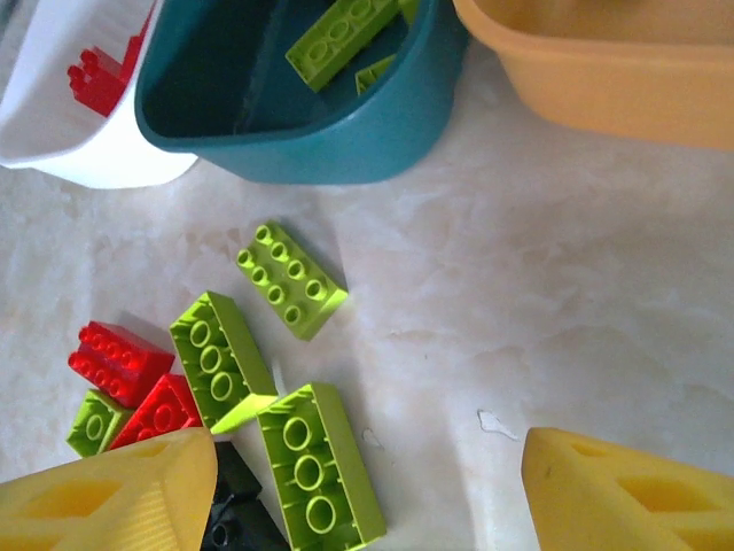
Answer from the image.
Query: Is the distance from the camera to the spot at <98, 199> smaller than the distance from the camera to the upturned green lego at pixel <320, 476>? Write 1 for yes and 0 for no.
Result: 0
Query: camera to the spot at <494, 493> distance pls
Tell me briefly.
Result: The camera is 16.4 centimetres from the spot at <494, 493>.
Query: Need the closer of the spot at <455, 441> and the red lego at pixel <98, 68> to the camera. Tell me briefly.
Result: Going with the spot at <455, 441>.
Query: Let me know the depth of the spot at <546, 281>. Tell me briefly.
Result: About 17.5 centimetres.
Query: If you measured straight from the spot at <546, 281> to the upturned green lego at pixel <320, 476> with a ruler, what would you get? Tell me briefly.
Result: They're about 11.6 centimetres apart.
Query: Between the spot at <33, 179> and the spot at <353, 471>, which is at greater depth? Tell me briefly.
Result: My answer is the spot at <33, 179>.
